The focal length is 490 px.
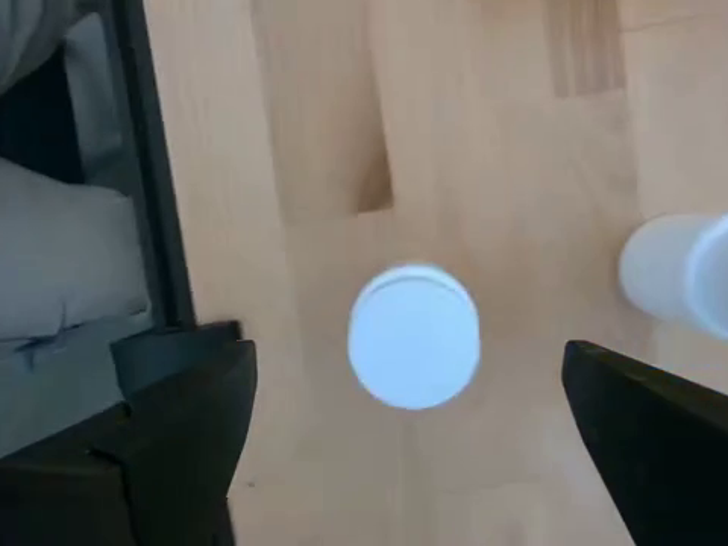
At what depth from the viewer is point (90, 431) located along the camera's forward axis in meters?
0.065

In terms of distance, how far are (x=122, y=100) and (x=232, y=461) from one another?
174mm

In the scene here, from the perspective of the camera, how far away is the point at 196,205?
0.206 metres

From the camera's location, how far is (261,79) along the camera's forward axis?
20.0cm

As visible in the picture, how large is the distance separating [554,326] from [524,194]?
5.3 cm

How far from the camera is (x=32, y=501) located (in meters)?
0.045

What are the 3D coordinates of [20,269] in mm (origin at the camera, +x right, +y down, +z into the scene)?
(-354, -4, 501)

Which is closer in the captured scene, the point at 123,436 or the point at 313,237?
the point at 123,436

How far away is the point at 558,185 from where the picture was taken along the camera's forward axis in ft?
0.624

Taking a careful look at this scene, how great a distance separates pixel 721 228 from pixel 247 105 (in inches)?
6.69

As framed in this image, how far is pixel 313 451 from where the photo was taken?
0.209 metres

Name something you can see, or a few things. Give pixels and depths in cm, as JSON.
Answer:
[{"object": "bottle", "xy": [414, 337], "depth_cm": 13.0}]

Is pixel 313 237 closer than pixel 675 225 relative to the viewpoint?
No

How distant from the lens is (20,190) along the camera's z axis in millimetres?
513

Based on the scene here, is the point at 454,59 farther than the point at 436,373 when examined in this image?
Yes

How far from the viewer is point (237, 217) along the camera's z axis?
0.671 feet

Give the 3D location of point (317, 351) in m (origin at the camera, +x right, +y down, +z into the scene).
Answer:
(-0.019, 0.032, 0.205)

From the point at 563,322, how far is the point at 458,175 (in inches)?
2.79
